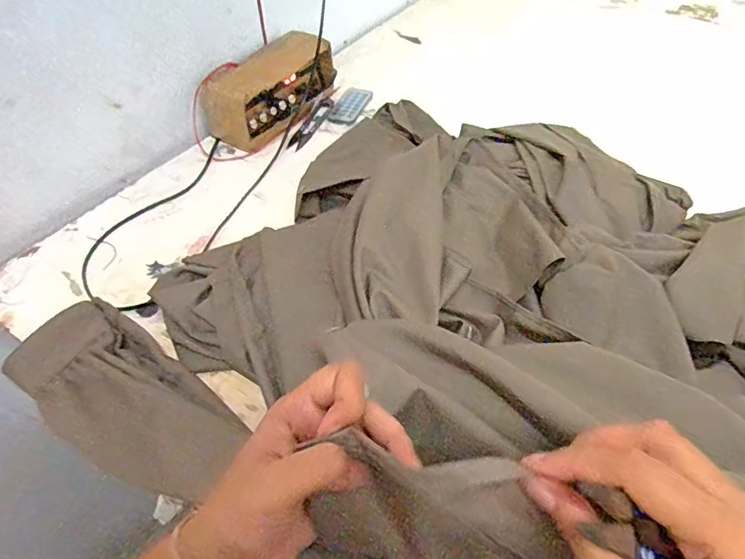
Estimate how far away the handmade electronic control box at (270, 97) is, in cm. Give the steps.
Edge pixels: (209, 133), (327, 40)
True size parallel to the image plane ~ 19.9 cm
Apparent size = sqrt((327 - 209)**2 + (133 - 40)**2) = 150 px
Focal length ~ 500 px
Distance = focal length * true size / apparent size = 500 * 19.9 / 150 = 66.3 cm
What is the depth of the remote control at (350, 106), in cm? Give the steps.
Edge pixels: (361, 89), (338, 124)
True size parallel to the image plane ~ 5.9 cm
Apparent size = sqrt((361 - 338)**2 + (124 - 89)**2) = 42 px
Distance = focal length * true size / apparent size = 500 * 5.9 / 42 = 70.2 cm
